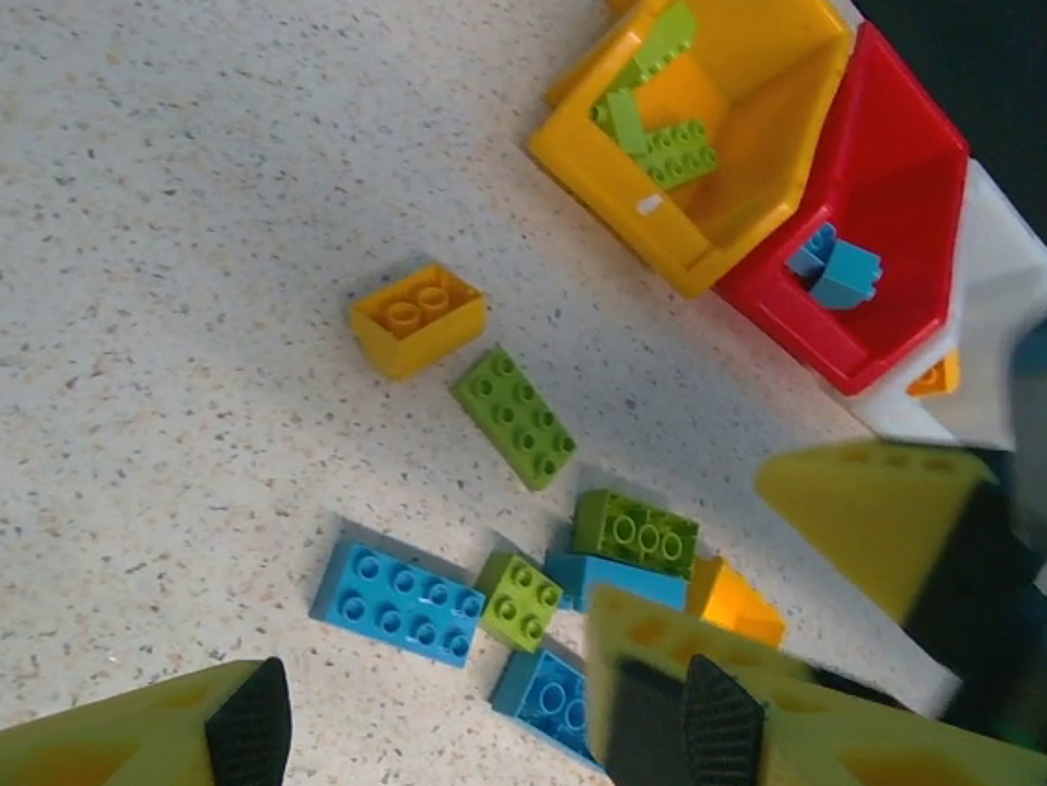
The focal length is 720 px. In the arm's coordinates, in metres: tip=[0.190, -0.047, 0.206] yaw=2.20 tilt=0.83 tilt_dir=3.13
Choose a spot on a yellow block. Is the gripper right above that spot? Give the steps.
Yellow block: at (430, 314)
Going straight down, the gripper lands at: (186, 602)
Error right in the image ≈ 0.083 m
Error up in the image ≈ 0.115 m
Image right, in the arm's axes = (cos(yaw), sin(yaw)) = (cos(2.20), sin(2.20)) = (-0.589, 0.808)
Image up, in the arm's axes = (-sin(yaw), cos(yaw)) = (-0.808, -0.589)
Move = error right × image right + error up × image up = 0.083 × (-0.589, 0.808) + 0.115 × (-0.808, -0.589) = (-0.142, -0.001) m
Goal = tip + move = (0.190, -0.047) + (-0.142, -0.001) = (0.048, -0.048) m
Length of the move = √((-0.142)² + (-0.001)²) = 0.142 m
Lined up (within 0.02 m)? 0.142 ≥ 0.02, so no
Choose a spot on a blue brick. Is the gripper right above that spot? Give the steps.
Blue brick: at (380, 597)
Going straight down, the gripper lands at: (186, 602)
Error right in the image ≈ 0.068 m
Error up in the image ≈ 0.001 m
Image right, in the arm's axes = (cos(yaw), sin(yaw)) = (cos(2.20), sin(2.20)) = (-0.589, 0.808)
Image up, in the arm's axes = (-sin(yaw), cos(yaw)) = (-0.808, -0.589)
Move = error right × image right + error up × image up = 0.068 × (-0.589, 0.808) + 0.001 × (-0.808, -0.589) = (-0.041, 0.054) m
Goal = tip + move = (0.190, -0.047) + (-0.041, 0.054) = (0.149, 0.007) m
Length of the move = √((-0.041)² + 0.054²) = 0.068 m
Lined up (within 0.02 m)? 0.068 ≥ 0.02, so no
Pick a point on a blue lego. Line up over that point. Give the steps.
Blue lego: at (542, 686)
Going straight down, the gripper lands at: (186, 602)
Error right in the image ≈ 0.142 m
Error up in the image ≈ -0.038 m
Image right, in the arm's axes = (cos(yaw), sin(yaw)) = (cos(2.20), sin(2.20)) = (-0.589, 0.808)
Image up, in the arm's axes = (-sin(yaw), cos(yaw)) = (-0.808, -0.589)
Move = error right × image right + error up × image up = 0.142 × (-0.589, 0.808) + (-0.038) × (-0.808, -0.589) = (-0.053, 0.137) m
Goal = tip + move = (0.190, -0.047) + (-0.053, 0.137) = (0.137, 0.090) m
Length of the move = √((-0.053)² + 0.137²) = 0.147 m
Lined up before the move (within 0.02 m)? 0.147 ≥ 0.02, so no
